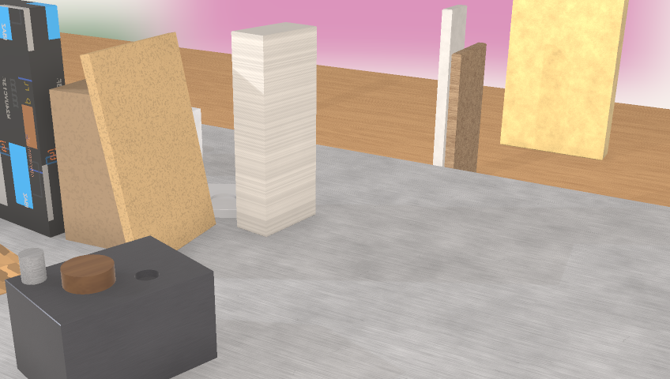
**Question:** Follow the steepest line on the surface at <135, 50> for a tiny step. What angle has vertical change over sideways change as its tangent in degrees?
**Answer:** 79

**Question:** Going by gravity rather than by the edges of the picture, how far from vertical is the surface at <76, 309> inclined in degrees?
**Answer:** 90

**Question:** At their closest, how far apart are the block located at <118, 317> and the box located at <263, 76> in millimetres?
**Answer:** 189

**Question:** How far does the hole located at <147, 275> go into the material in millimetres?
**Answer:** 6

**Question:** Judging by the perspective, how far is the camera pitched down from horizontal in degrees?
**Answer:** 20

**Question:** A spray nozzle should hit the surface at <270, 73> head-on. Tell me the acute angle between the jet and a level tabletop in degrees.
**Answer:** 0

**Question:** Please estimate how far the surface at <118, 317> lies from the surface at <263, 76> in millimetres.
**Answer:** 321

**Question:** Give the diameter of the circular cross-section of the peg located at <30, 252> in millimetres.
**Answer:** 18

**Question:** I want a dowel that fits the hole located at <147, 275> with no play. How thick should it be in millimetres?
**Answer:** 18

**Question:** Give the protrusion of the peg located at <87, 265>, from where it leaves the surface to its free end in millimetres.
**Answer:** 14

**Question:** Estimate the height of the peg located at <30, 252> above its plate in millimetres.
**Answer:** 21

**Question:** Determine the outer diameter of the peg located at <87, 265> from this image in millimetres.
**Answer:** 38

